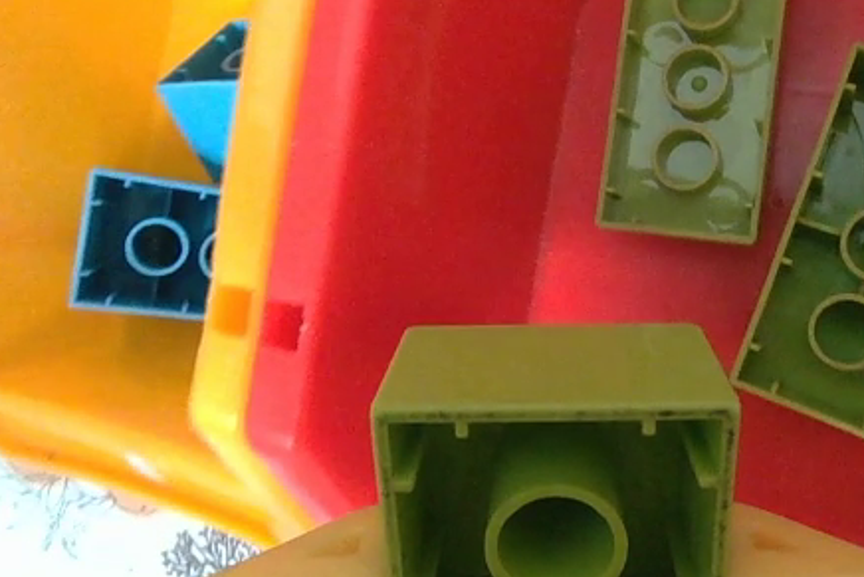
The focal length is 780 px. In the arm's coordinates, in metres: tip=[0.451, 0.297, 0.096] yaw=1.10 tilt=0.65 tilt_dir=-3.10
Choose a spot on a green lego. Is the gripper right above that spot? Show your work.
Green lego: at (557, 568)
Going straight down, the gripper lands at: (552, 546)
Offset right in the image ≈ 0.008 m
Offset up in the image ≈ 0.003 m
Image right, in the arm's axes = (cos(yaw), sin(yaw)) = (cos(1.10), sin(1.10)) = (0.454, 0.891)
Image up, in the arm's axes = (-sin(yaw), cos(yaw)) = (-0.891, 0.454)
Move = offset right × image right + offset up × image up = 0.008 × (0.454, 0.891) + 0.003 × (-0.891, 0.454) = (0.001, 0.008) m
Goal = tip + move = (0.451, 0.297) + (0.001, 0.008) = (0.452, 0.305) m
Distance to move = √(0.001² + 0.008²) = 0.008 m
Lined up (within 0.02 m)? 0.008 < 0.02, so yes
